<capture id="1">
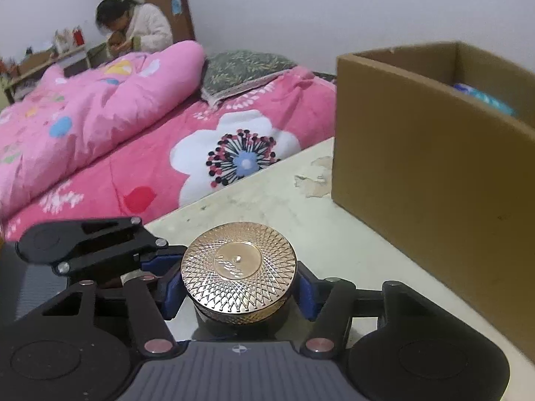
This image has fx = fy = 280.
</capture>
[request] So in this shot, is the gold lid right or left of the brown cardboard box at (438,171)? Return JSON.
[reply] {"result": "left"}
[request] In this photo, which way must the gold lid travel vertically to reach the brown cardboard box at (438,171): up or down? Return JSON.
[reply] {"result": "up"}
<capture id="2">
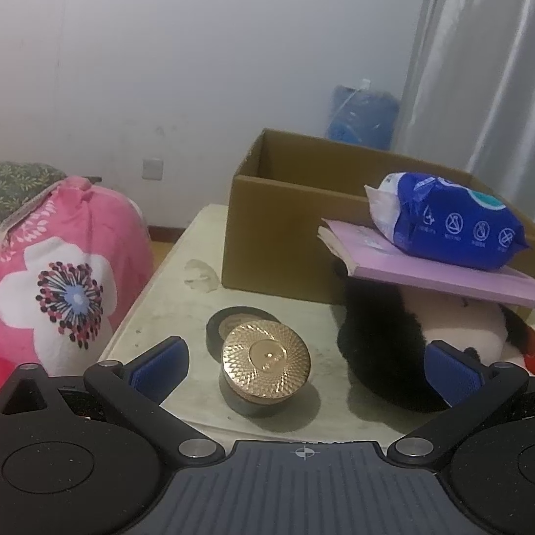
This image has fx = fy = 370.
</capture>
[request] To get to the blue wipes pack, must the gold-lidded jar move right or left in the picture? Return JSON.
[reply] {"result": "right"}
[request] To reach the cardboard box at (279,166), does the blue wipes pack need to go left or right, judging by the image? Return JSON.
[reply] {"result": "left"}
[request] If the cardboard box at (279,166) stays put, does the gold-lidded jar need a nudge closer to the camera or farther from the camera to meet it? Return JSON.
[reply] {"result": "farther"}
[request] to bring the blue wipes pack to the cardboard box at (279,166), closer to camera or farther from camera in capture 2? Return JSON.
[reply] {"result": "farther"}
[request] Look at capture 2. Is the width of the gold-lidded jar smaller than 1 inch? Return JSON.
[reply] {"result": false}
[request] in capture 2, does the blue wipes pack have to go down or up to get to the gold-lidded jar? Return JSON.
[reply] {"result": "down"}
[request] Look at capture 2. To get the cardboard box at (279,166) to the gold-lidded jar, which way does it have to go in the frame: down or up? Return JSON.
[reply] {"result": "down"}
